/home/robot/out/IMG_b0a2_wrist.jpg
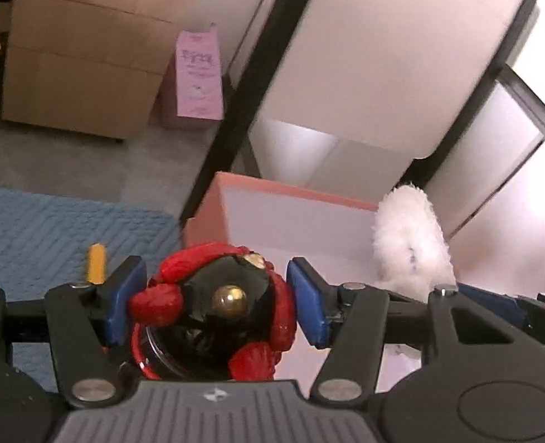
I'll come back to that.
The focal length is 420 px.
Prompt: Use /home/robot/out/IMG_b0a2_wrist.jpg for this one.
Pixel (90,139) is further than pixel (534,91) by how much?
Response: 0.593 m

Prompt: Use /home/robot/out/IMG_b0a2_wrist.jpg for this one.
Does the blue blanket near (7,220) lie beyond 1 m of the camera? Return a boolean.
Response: False

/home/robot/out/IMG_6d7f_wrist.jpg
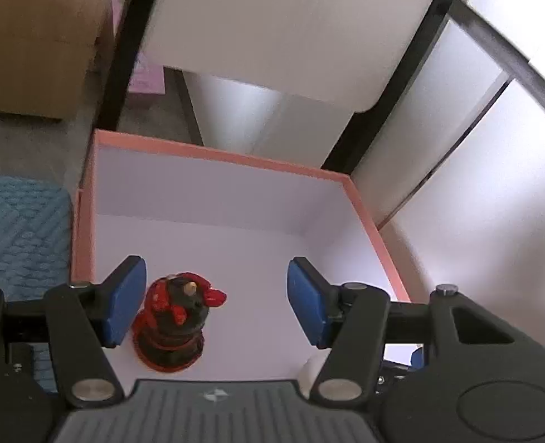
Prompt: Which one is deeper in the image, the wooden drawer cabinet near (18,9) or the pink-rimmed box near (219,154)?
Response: The wooden drawer cabinet

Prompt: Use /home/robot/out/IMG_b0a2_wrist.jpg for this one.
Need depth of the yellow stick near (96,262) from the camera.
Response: 0.425 m

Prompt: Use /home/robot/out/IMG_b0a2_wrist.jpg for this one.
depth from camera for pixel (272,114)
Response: 0.460 m

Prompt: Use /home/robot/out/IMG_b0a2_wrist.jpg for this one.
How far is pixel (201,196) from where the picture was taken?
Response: 0.520 m

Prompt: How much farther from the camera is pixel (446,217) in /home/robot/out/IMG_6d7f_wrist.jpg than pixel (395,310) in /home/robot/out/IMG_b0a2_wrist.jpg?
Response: 0.353 m

